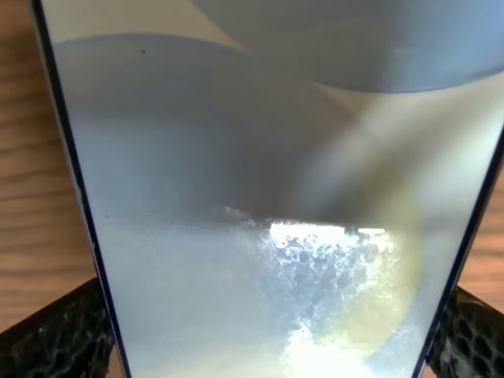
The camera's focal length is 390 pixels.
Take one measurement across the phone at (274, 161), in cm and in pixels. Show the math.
Actual size ≈ 7.5 cm
Opposite edges: (70, 161), (502, 161)
Size in pixels = 502 - 70 = 432 px
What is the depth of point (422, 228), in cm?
7.2
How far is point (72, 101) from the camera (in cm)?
6.3
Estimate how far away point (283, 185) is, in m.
0.069
